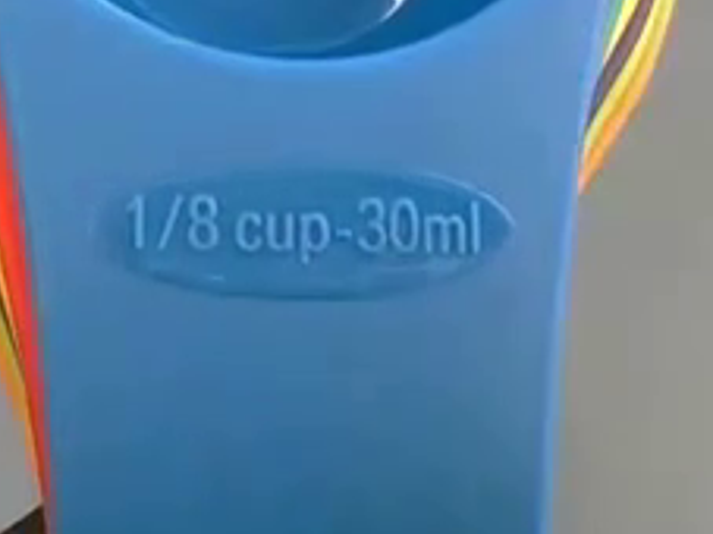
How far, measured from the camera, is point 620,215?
33.8 cm

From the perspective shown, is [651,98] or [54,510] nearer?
[54,510]

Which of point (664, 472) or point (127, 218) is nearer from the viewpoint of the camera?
point (127, 218)

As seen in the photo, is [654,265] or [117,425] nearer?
[117,425]

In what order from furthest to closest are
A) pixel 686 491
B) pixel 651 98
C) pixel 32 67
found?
pixel 651 98
pixel 686 491
pixel 32 67

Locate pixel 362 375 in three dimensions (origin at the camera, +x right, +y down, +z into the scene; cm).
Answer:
(0.0, 0.7, 7.0)

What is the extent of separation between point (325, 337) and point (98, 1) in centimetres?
2.6

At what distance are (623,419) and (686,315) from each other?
0.039 m

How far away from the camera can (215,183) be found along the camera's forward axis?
0.216 ft

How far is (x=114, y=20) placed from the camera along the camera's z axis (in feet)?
0.210

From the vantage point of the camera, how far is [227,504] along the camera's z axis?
69 millimetres

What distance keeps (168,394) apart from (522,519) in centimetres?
2.7

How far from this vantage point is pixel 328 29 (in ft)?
0.261

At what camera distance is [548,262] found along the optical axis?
72 mm

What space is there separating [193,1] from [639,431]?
0.828 feet

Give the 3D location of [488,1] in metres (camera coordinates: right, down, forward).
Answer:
(0.008, -0.016, 0.069)

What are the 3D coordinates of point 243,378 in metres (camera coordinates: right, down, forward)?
(-0.008, 0.008, 0.068)

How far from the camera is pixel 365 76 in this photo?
0.067 m

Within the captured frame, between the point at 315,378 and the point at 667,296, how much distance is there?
10.72 inches

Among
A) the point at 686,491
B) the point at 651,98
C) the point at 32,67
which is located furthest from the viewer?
the point at 651,98

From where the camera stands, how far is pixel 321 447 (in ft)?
0.230

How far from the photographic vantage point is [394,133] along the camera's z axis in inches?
2.66
